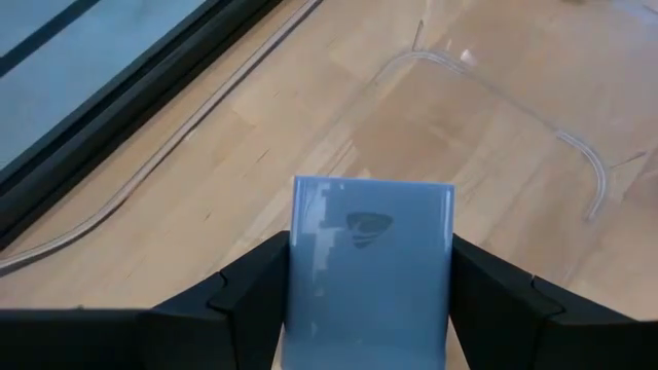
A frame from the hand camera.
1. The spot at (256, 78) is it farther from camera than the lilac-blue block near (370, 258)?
yes
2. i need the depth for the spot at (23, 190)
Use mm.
The depth is 171 millimeters.
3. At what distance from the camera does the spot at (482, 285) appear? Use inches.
I'd estimate 3 inches.
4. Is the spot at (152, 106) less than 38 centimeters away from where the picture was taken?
yes
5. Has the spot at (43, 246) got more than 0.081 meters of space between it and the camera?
yes
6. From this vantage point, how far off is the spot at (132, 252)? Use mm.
The depth is 175 millimeters.
